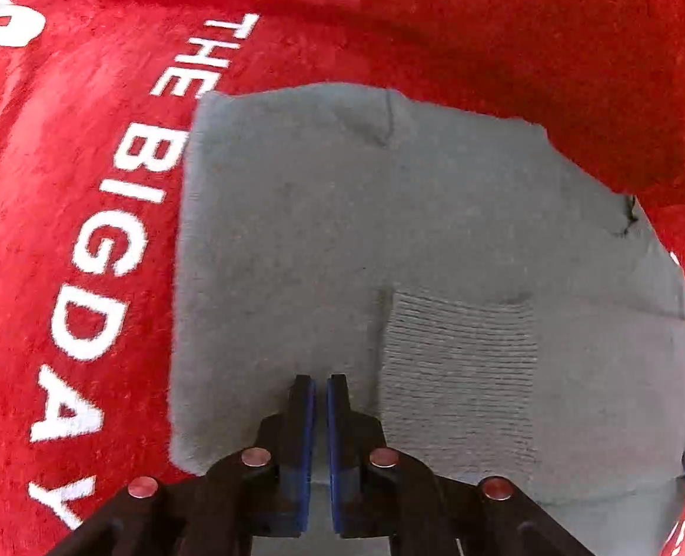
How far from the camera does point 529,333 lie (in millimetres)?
159

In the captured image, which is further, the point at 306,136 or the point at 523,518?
the point at 306,136

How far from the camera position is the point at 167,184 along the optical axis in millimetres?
141

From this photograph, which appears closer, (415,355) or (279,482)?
(279,482)

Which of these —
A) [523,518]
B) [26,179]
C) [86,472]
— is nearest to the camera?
[523,518]

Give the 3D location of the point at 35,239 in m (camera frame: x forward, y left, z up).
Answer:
(0.120, 0.138, 0.019)

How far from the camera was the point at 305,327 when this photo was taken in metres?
0.132

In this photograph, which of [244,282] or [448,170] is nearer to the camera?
[244,282]

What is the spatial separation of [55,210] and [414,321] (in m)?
0.169

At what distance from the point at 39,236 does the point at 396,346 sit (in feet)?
0.543

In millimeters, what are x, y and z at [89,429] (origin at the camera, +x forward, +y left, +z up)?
(105, 96, -58)

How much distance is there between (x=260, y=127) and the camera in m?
0.148

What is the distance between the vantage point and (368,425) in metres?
0.095

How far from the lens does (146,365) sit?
11.9cm

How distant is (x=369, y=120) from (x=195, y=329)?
12.2cm

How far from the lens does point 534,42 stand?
0.478 feet

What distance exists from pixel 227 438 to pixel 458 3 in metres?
0.220

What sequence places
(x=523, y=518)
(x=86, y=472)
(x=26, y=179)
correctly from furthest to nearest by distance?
(x=26, y=179), (x=86, y=472), (x=523, y=518)

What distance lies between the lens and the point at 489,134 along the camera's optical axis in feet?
0.607

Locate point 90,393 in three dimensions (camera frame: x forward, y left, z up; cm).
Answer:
(11.0, 9.6, -4.4)

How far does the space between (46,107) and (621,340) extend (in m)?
0.376

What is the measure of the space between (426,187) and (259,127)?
3.16 inches

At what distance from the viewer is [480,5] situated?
0.134 m
